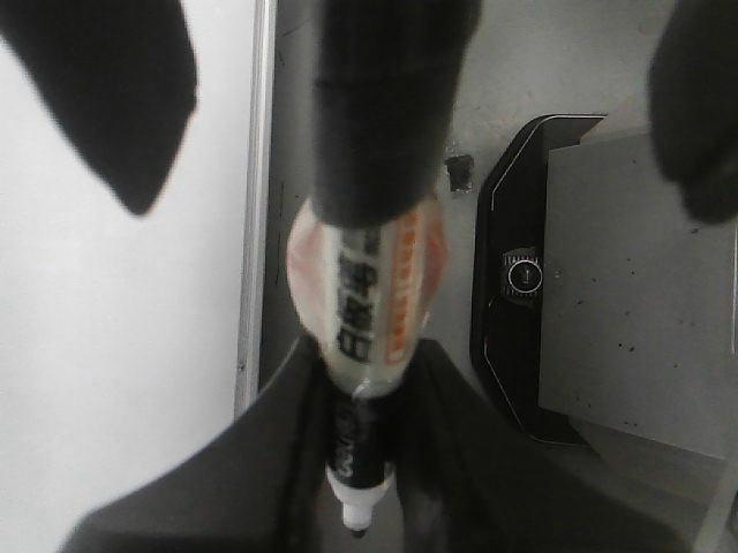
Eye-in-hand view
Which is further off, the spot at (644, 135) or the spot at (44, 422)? the spot at (644, 135)
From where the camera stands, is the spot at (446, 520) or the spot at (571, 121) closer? the spot at (446, 520)
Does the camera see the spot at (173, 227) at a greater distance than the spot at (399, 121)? yes
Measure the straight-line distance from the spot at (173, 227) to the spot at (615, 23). ~39.1 inches
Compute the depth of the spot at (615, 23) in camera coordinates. ~41.3 inches
